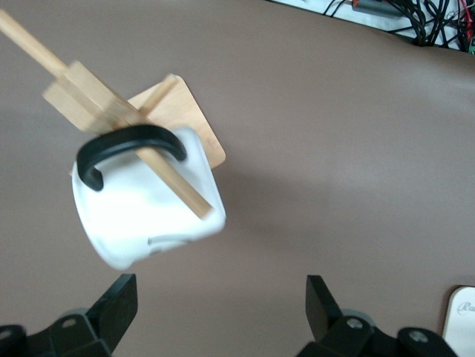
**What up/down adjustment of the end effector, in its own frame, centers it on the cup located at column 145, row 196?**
Move the gripper 5.0 cm up.

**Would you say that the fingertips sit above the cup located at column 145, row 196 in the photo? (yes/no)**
No.

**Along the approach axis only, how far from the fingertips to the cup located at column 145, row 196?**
Estimated 2.6 cm.

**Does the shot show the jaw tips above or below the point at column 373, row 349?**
The jaw tips appear above the point at column 373, row 349 in the shot.

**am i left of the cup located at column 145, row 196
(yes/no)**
no

